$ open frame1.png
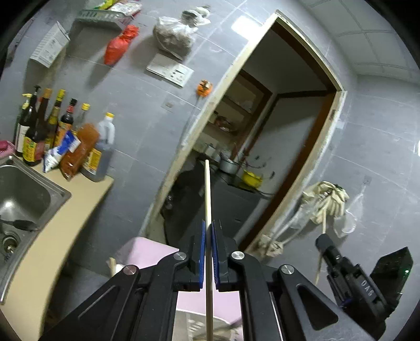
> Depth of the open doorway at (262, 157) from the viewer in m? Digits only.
1.625
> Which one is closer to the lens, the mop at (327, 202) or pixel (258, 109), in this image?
mop at (327, 202)
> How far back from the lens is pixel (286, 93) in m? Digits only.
1.591
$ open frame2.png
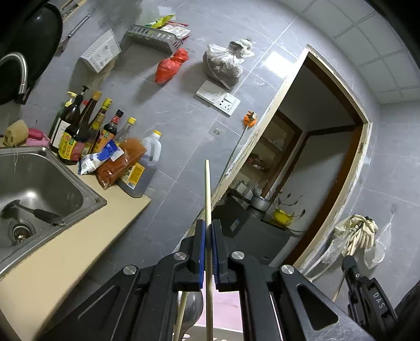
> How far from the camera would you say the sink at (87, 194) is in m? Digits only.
0.361
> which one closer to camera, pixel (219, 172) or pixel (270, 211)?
pixel (219, 172)
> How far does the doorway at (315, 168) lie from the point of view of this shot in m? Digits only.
1.376
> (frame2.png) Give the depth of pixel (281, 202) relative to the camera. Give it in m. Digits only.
1.644
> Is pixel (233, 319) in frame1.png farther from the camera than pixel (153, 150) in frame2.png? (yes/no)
No.
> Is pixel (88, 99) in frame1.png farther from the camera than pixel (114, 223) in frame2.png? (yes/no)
Yes.
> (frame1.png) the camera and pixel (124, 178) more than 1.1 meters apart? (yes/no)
No.
